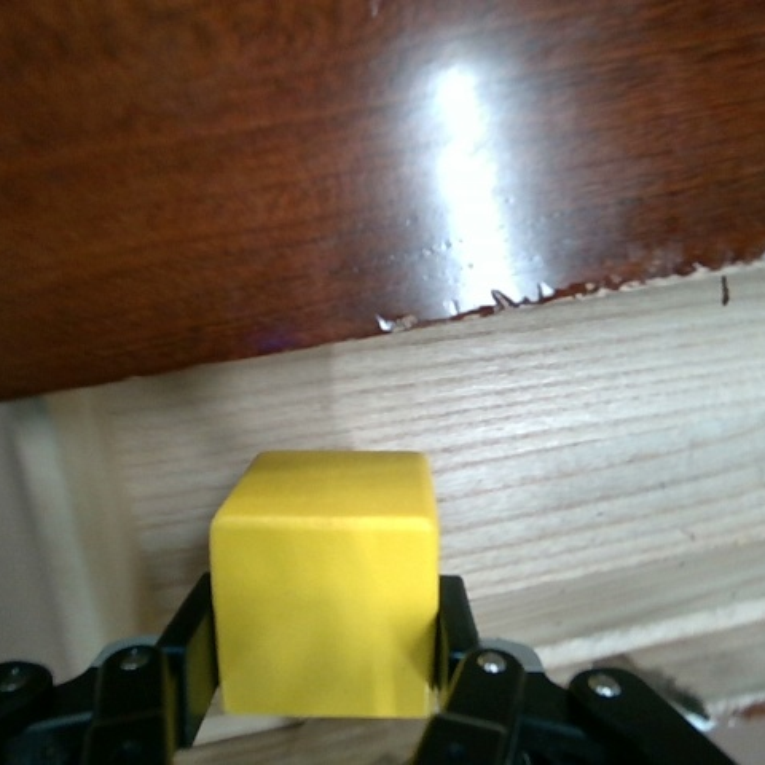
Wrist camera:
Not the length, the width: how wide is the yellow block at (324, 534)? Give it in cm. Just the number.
4.7
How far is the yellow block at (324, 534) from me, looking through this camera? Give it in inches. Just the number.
5.0
